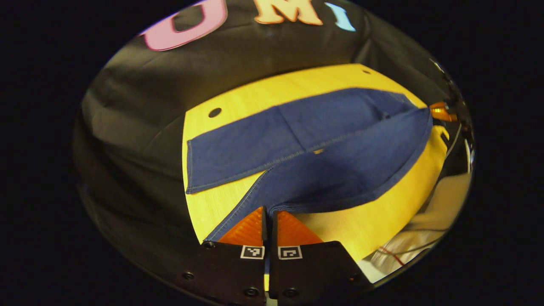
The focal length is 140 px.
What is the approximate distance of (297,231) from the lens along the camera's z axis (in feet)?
0.292

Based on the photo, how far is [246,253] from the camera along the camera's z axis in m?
0.056

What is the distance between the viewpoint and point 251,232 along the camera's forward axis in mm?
88

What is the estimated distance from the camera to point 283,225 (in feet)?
0.329

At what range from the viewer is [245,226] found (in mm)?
97

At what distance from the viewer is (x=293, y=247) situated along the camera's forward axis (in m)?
0.064

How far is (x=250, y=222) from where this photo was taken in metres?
0.104
